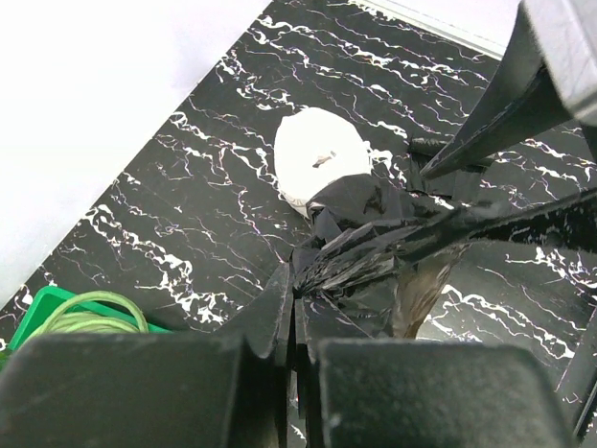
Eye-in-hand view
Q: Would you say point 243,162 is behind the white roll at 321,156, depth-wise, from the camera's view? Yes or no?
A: yes
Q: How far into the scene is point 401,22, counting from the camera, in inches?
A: Approximately 26.5 in.
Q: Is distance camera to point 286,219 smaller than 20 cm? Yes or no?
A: no
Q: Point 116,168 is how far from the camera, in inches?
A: The depth is 24.5 in.
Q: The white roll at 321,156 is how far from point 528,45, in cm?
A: It comes to 37.3 cm.
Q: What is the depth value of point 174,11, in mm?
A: Estimated at 558 mm.
